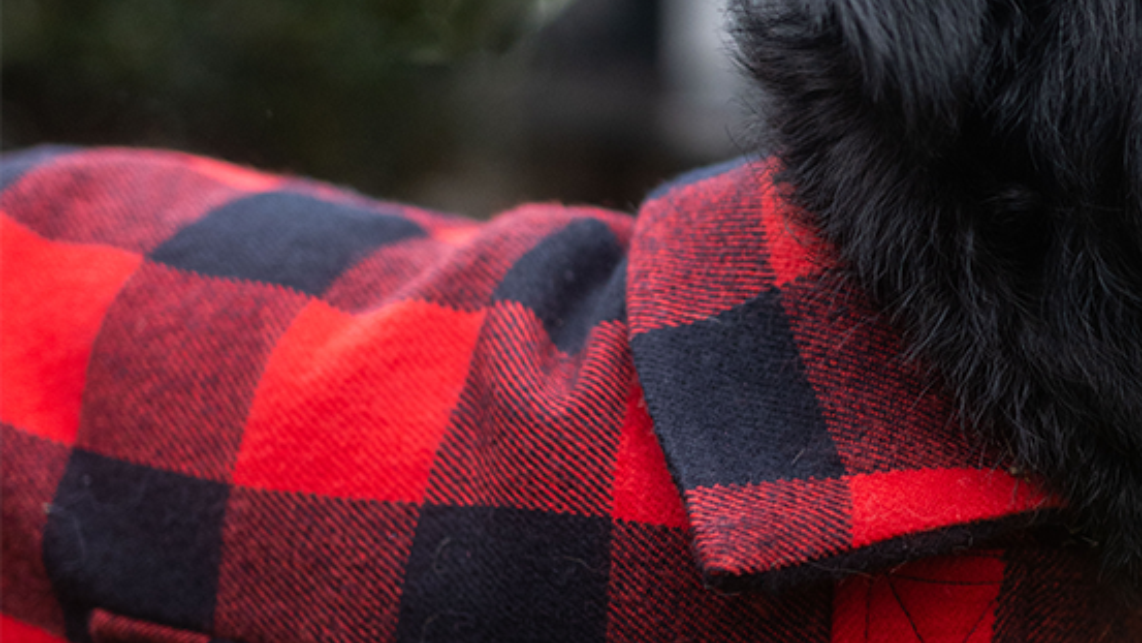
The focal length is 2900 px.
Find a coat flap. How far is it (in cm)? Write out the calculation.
Pixel: (794, 393)
Endpoints: (649, 203), (917, 555)
Apparent span = √((917 - 649)² + (555 - 203)²) = 442 px
Actual span ≈ 8.2 cm
Distance = focal length · actual span / apparent span = 2900 · 8.2 / 442 = 53.8 cm
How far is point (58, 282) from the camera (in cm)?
61.3
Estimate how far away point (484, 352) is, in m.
0.569
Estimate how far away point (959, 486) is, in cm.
53.4
